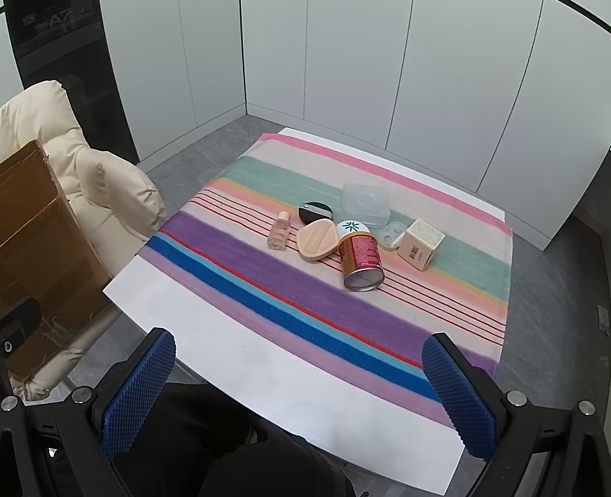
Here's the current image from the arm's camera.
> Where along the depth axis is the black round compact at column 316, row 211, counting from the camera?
Approximately 0.474 metres
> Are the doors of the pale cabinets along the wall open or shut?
Shut
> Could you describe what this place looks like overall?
It's an indoor space with a grey floor and plain pale cabinets along the walls. A white table with a colourful cloth holds a cluster of small items, including a red can and a little carton. A cream padded chair with a brown cardboard box on it stands to the left.
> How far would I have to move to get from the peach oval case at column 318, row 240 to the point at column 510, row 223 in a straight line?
Approximately 1.170 metres
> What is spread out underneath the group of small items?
A striped cloth
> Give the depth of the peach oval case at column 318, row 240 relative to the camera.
Approximately 0.431 metres
